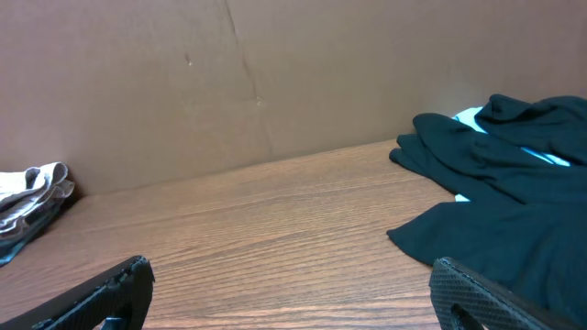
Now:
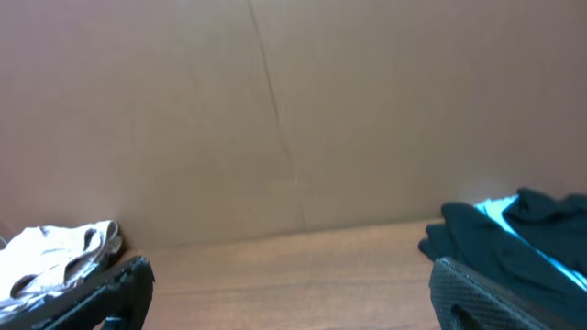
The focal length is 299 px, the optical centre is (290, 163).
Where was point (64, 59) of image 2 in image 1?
out of view
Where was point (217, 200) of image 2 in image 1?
[175, 129]
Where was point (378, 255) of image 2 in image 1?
[347, 169]
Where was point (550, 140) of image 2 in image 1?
[523, 38]
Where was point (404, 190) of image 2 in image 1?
[373, 105]
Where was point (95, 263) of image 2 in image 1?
[39, 203]
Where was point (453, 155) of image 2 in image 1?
[424, 61]
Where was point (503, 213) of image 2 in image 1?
[475, 116]
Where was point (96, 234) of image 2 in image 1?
[40, 174]
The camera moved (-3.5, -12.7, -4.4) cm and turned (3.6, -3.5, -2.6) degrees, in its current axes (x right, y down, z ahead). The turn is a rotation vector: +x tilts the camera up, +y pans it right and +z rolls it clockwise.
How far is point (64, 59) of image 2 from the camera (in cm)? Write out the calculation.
Match in image 1: out of view, so can't triangulate
Estimated depth: about 57.9 cm
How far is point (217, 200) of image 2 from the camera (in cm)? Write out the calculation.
Match in image 1: (175, 129)
Lens distortion: small
Corrected for the turn = (175, 129) rotated by (-3.6, 3.5, 2.6) degrees = (197, 144)
Disparity in y = 144 - 200 = -56 px
Pixels from centre = 144 - 163 = -19 px
Depth = (focal length * move down - pixels from centre * move ahead) / disparity = (299 * (-12.7) - (-19) * (-4.4)) / (-56) = (-3797.3 - 83.6) / (-56) = -3880.9 / (-56) = 69.3 cm
